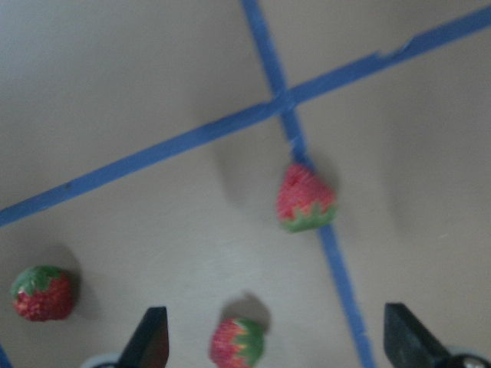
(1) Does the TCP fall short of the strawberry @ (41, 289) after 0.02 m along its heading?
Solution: yes
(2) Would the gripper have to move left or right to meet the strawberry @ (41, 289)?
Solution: left
